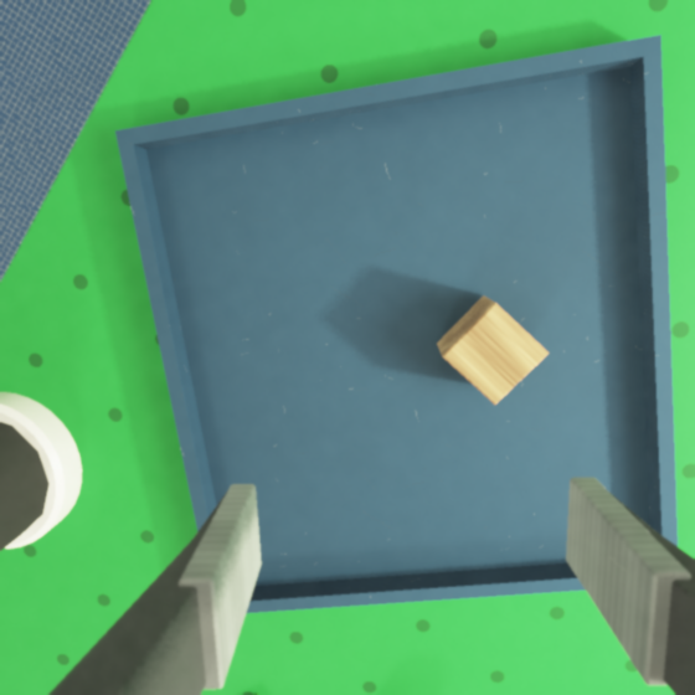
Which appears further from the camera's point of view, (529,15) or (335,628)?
(335,628)

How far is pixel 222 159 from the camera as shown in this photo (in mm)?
275

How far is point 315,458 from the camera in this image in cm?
30.2

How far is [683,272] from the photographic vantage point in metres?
0.269

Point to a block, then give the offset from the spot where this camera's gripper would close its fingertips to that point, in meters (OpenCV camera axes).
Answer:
(490,349), offset (0.050, -0.041, 0.118)

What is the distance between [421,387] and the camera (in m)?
0.289

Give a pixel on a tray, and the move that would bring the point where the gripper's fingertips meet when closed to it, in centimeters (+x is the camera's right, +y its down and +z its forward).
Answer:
[360, 293], offset (-0.9, -7.0, 15.2)

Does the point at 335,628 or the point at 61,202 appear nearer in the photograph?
the point at 61,202

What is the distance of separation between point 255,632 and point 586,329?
10.30 inches

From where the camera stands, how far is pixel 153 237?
273 millimetres

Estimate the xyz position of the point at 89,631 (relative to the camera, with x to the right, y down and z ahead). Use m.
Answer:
(-0.162, 0.179, 0.341)

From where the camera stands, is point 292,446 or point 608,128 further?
point 292,446

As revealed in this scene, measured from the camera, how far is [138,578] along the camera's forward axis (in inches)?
13.01

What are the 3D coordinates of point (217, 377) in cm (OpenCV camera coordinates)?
(-7.2, 1.7, 29.8)

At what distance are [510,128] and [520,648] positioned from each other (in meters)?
0.289

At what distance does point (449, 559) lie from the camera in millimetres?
307

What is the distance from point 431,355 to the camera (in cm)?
28.5

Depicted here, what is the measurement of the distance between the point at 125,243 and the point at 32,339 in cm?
8.0

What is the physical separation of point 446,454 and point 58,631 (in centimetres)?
27.1
